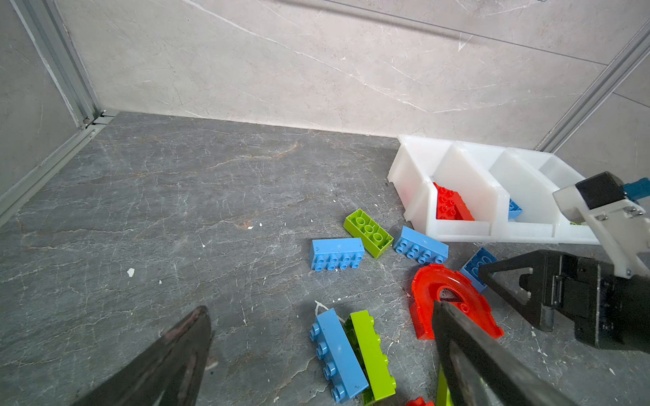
Sideways bump of the blue brick at (425, 250) with the gripper: leading edge is right or left, camera view?
[A] left
[B] right
Answer:
[B] right
Should an alarm that triggers when the green brick at (360, 224) is right of the gripper in the camera view stay silent?
[A] no
[B] yes
Answer:
[A] no
